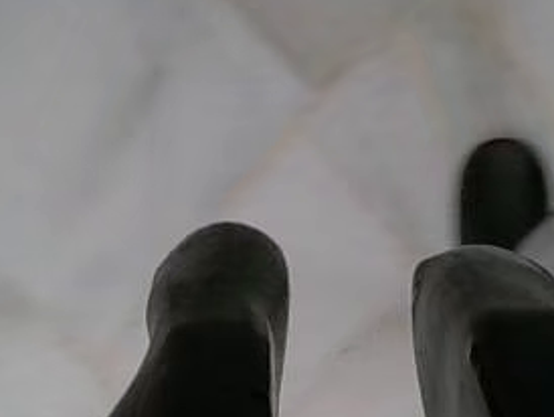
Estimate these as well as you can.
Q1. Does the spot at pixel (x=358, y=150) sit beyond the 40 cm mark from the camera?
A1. Yes.

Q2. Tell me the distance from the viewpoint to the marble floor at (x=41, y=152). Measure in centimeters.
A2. 66.0 cm.

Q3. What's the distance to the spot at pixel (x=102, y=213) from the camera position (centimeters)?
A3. 65.8 cm.

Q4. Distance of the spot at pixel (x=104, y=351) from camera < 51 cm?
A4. No.

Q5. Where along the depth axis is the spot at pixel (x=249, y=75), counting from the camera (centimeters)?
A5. 63.4 cm.

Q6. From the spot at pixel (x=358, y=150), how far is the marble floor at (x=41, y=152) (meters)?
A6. 0.253 m.

